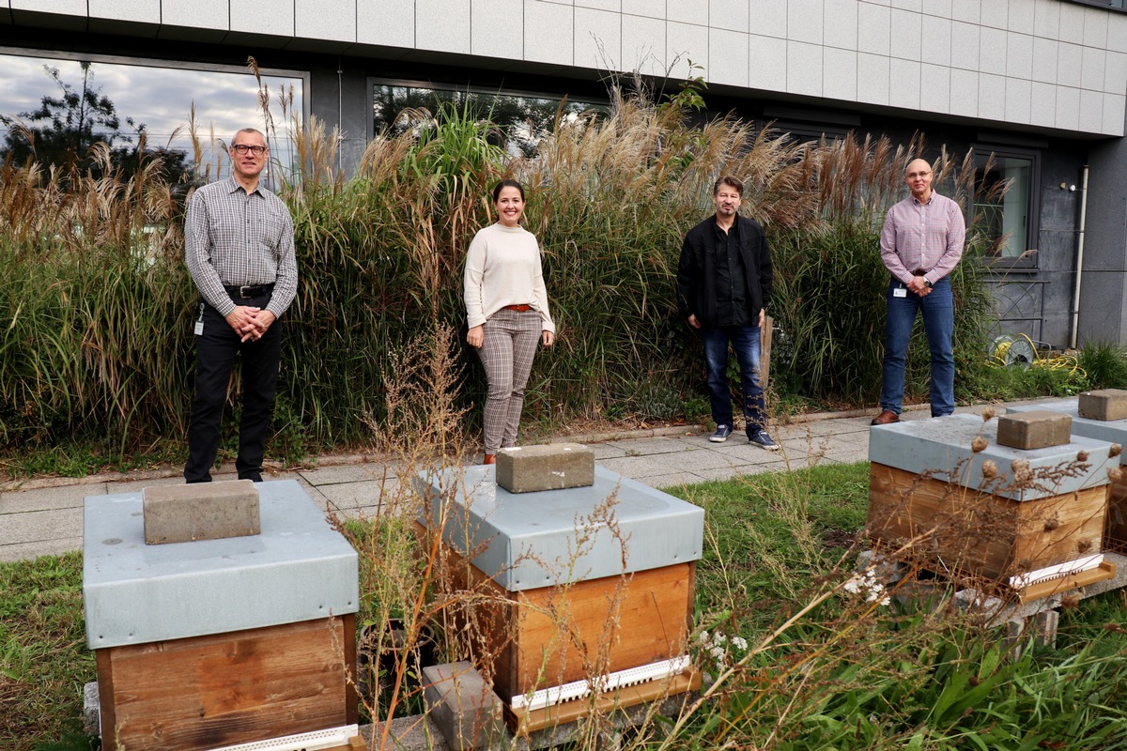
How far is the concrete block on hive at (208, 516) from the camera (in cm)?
188.6
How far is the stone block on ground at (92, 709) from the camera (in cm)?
213.5
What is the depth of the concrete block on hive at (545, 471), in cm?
239.5
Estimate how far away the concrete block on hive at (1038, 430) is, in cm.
285.0
